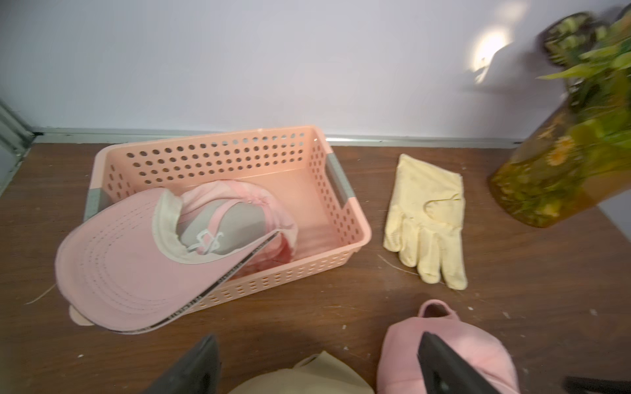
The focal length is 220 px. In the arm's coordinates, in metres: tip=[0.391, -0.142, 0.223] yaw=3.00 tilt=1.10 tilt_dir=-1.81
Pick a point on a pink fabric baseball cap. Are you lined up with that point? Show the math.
Pink fabric baseball cap: at (152, 253)
Where the gripper would land if it went straight down: (285, 369)
Offset right in the image ~ -0.148 m
Offset up in the image ~ 0.089 m
Image right, in the arm's axes = (cos(yaw), sin(yaw)) = (cos(3.00), sin(3.00)) = (-0.990, 0.141)
Image up, in the arm's axes = (-sin(yaw), cos(yaw)) = (-0.141, -0.990)
Move = offset right * image right + offset up * image up = -0.148 * (-0.990, 0.141) + 0.089 * (-0.141, -0.990) = (0.134, -0.109) m
New position = tip + move = (0.391, -0.142) + (0.134, -0.109) = (0.525, -0.251) m
Length of the move = sqrt(0.134**2 + (-0.109)**2) = 0.173 m
Lined up (within 0.02 m)? 0.173 >= 0.02, so no
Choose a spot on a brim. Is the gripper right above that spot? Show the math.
Brim: at (130, 289)
Where the gripper would land if it went straight down: (285, 369)
Offset right in the image ~ -0.149 m
Offset up in the image ~ 0.052 m
Image right, in the arm's axes = (cos(yaw), sin(yaw)) = (cos(3.00), sin(3.00)) = (-0.990, 0.141)
Image up, in the arm's axes = (-sin(yaw), cos(yaw)) = (-0.141, -0.990)
Move = offset right * image right + offset up * image up = -0.149 * (-0.990, 0.141) + 0.052 * (-0.141, -0.990) = (0.140, -0.072) m
New position = tip + move = (0.391, -0.142) + (0.140, -0.072) = (0.531, -0.214) m
Length of the move = sqrt(0.140**2 + (-0.072)**2) = 0.157 m
Lined up (within 0.02 m)? 0.157 >= 0.02, so no
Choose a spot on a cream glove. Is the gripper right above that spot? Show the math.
Cream glove: at (424, 225)
Where the gripper would land if it went straight down: (285, 369)
Offset right in the image ~ 0.224 m
Offset up in the image ~ 0.197 m
Image right, in the arm's axes = (cos(yaw), sin(yaw)) = (cos(3.00), sin(3.00)) = (-0.990, 0.141)
Image up, in the arm's axes = (-sin(yaw), cos(yaw)) = (-0.141, -0.990)
Move = offset right * image right + offset up * image up = 0.224 * (-0.990, 0.141) + 0.197 * (-0.141, -0.990) = (-0.250, -0.163) m
New position = tip + move = (0.391, -0.142) + (-0.250, -0.163) = (0.141, -0.305) m
Length of the move = sqrt((-0.250)**2 + (-0.163)**2) = 0.298 m
Lined up (within 0.02 m)? 0.298 >= 0.02, so no
